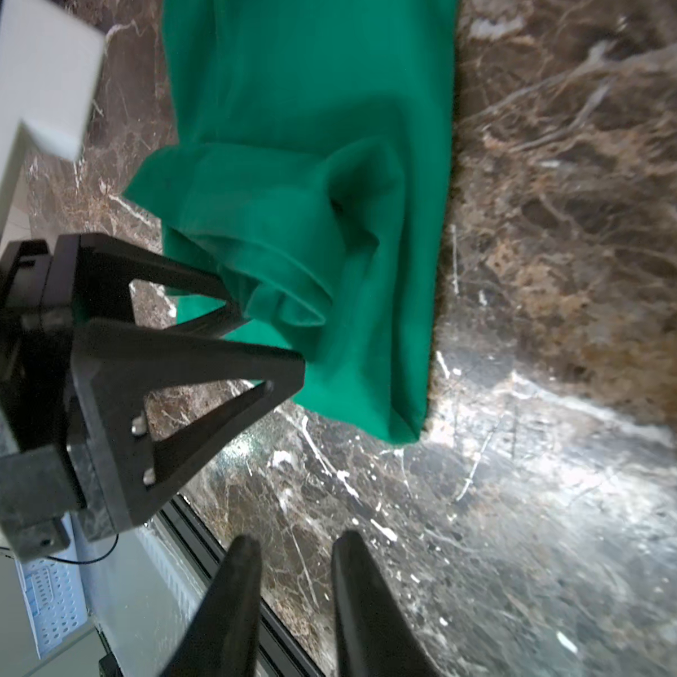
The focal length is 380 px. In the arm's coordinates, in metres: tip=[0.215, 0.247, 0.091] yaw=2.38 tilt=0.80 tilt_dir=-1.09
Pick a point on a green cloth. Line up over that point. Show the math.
Green cloth: pixel (306, 83)
Going straight down, the gripper lands at: (442, 436)
Gap right in the image ≈ -0.063 m
Gap up in the image ≈ 0.130 m
Image right, in the arm's axes = (cos(yaw), sin(yaw)) = (cos(2.38), sin(2.38)) = (-0.724, 0.690)
Image up, in the arm's axes = (-sin(yaw), cos(yaw)) = (-0.690, -0.724)
Move = gap right × image right + gap up × image up = -0.063 × (-0.724, 0.690) + 0.130 × (-0.690, -0.724) = (-0.044, -0.138) m
New position = tip + move = (0.215, 0.247) + (-0.044, -0.138) = (0.171, 0.109) m
Length of the move = √((-0.044)² + (-0.138)²) = 0.145 m
Lined up already (within 0.02 m)? 0.145 ≥ 0.02, so no
